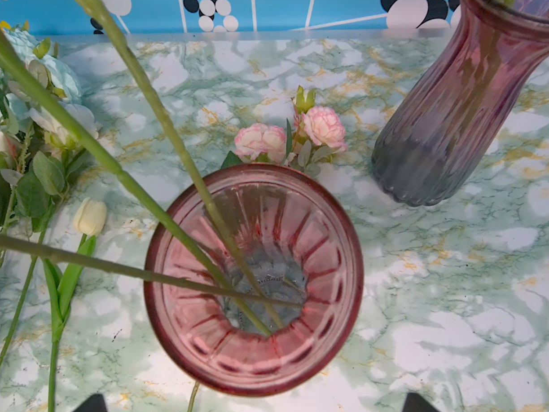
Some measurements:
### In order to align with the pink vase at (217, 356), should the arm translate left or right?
Left

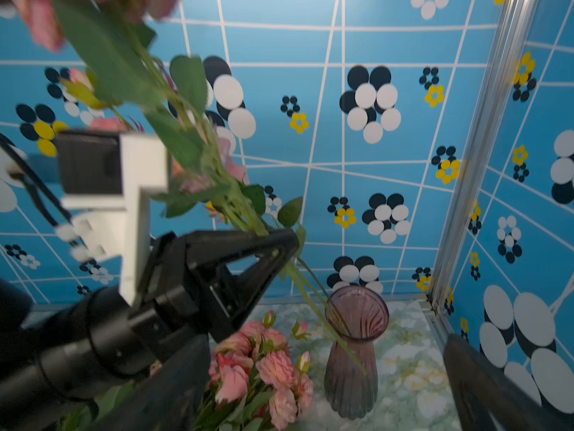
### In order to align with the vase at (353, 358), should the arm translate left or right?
Right

